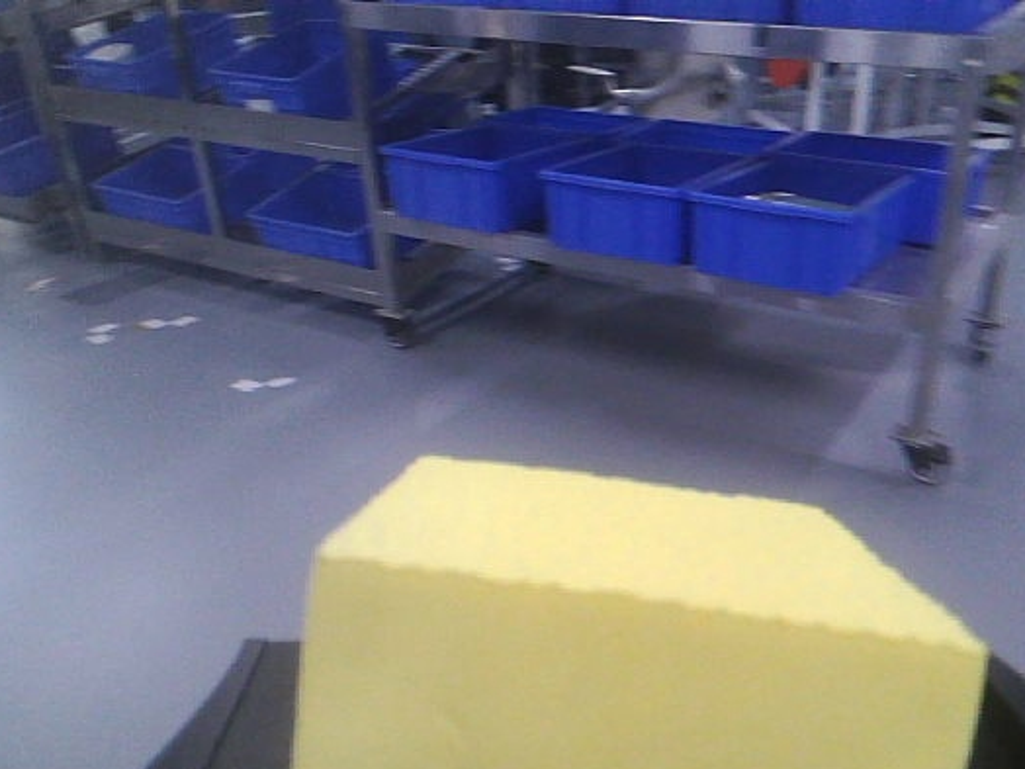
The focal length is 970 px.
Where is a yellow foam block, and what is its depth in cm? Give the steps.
Position in the image: (609, 709)
Endpoints: (300, 692), (964, 753)
Apparent size = √((964 − 300)² + (753 − 692)²) = 667 px
Physical size ≈ 5.5 cm
Distance from the camera = focal length × physical size / apparent size = 970 × 5.5 / 667 = 8.0 cm
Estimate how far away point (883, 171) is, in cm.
220.3
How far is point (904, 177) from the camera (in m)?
2.117
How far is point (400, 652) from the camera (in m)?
0.078
